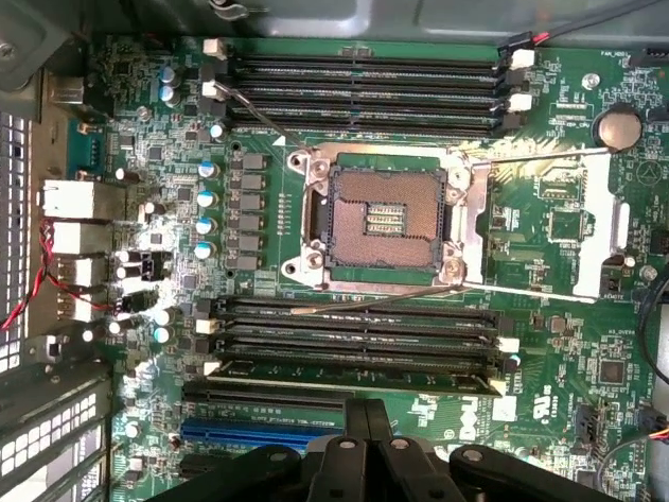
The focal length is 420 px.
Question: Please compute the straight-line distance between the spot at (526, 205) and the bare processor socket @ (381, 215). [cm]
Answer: That's roughly 7.4 cm.

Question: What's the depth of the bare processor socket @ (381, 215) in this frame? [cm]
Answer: About 21.6 cm from the camera.

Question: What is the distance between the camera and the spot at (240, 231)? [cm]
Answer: 21.9 cm, roughly.

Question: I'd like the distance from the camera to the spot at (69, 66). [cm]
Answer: 20.6 cm, roughly.

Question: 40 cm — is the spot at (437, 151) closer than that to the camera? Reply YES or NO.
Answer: YES

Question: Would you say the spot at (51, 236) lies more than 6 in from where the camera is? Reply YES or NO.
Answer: YES

